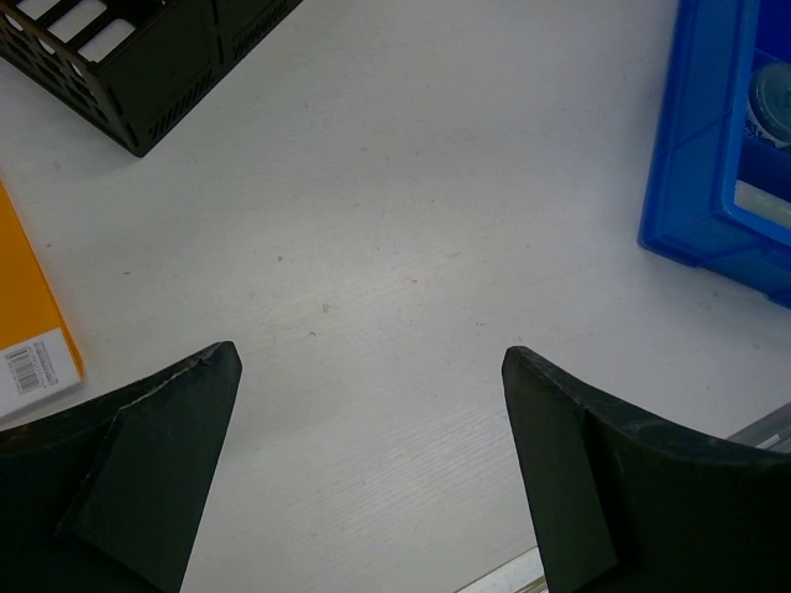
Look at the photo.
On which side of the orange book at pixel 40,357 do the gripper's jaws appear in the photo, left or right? Right.
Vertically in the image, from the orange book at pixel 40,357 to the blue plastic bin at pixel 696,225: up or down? Up.
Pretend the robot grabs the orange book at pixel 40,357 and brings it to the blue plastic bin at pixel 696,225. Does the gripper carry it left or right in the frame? Right.
